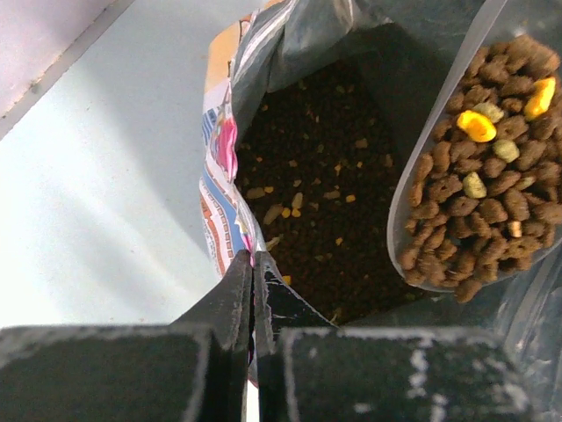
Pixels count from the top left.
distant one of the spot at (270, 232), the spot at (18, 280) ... The spot at (18, 280)
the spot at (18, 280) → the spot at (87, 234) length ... 11 cm
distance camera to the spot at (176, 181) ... 45 cm
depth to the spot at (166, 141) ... 45 cm
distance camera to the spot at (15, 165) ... 46 cm
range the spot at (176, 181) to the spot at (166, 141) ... 5 cm
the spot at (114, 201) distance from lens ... 45 cm
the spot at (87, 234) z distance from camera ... 45 cm
